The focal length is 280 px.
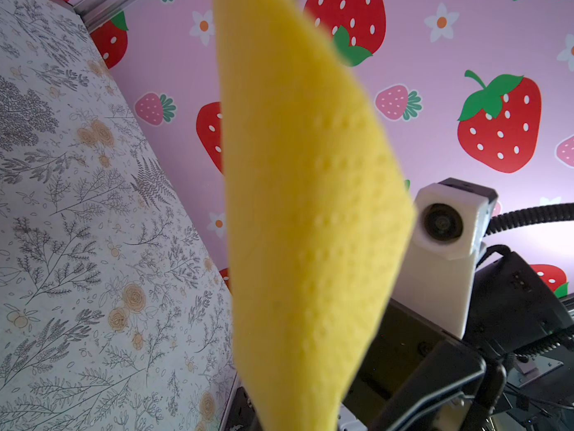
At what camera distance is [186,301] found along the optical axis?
0.502m

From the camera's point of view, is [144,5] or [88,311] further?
[144,5]

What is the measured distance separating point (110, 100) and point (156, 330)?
0.402m

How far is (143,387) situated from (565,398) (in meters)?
0.745

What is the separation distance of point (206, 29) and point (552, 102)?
72.3 centimetres

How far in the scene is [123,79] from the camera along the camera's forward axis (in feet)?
2.068

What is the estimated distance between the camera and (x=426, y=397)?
116mm

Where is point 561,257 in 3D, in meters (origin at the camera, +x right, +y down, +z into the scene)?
(0.640, 0.092, 0.621)

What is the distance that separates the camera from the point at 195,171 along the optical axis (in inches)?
26.04

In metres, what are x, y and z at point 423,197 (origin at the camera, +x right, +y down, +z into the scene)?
(0.077, -0.009, 0.153)

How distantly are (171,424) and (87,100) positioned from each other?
48.3 centimetres

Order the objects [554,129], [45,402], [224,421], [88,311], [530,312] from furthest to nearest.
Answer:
1. [554,129]
2. [224,421]
3. [88,311]
4. [45,402]
5. [530,312]

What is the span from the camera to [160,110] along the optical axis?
0.637 m

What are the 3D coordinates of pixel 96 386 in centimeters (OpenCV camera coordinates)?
(-20.6, 17.3, 30.6)

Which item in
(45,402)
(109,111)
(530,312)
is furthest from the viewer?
(109,111)

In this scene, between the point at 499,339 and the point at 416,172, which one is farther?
the point at 416,172

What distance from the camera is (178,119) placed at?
636 mm

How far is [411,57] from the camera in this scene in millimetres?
552

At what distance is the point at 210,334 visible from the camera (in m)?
0.529

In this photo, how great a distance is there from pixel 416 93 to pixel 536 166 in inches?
11.77

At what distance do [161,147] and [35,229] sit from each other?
37.9 centimetres

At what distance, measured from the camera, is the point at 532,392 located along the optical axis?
56.9 centimetres
